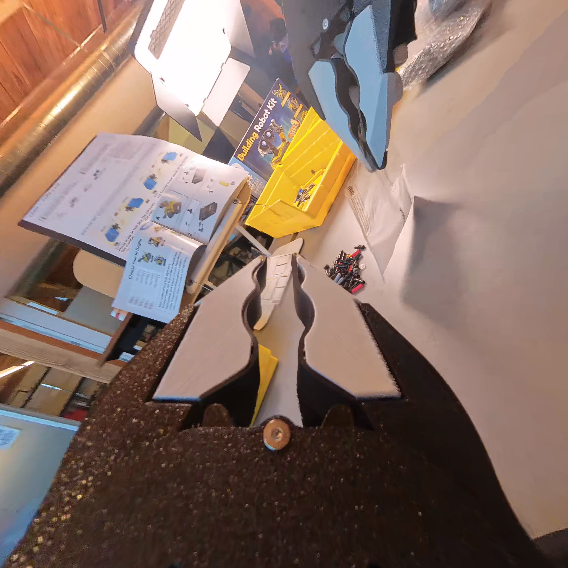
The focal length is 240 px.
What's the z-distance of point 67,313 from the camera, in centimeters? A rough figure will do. 345 centimeters
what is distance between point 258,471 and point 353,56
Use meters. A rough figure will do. 0.25 meters
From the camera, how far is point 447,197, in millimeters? 249 millimeters
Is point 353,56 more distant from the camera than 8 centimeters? yes
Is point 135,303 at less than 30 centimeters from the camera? no
